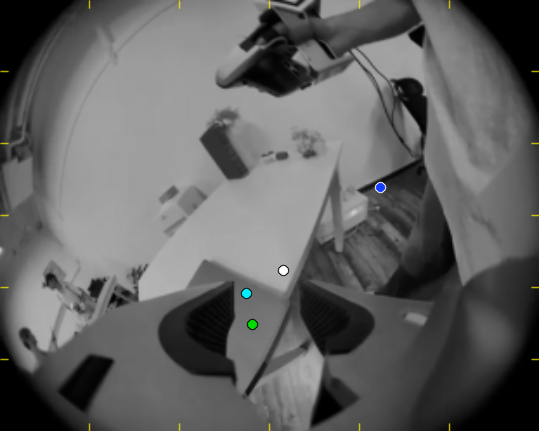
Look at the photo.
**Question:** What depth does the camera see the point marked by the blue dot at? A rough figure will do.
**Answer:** 1.11 meters

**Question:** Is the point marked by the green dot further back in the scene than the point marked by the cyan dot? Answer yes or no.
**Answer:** no

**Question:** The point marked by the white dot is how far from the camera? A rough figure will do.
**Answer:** 0.19 meters

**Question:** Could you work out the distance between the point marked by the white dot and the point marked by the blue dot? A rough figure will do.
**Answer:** 1.54 meters

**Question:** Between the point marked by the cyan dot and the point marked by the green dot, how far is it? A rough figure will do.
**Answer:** 0.05 meters

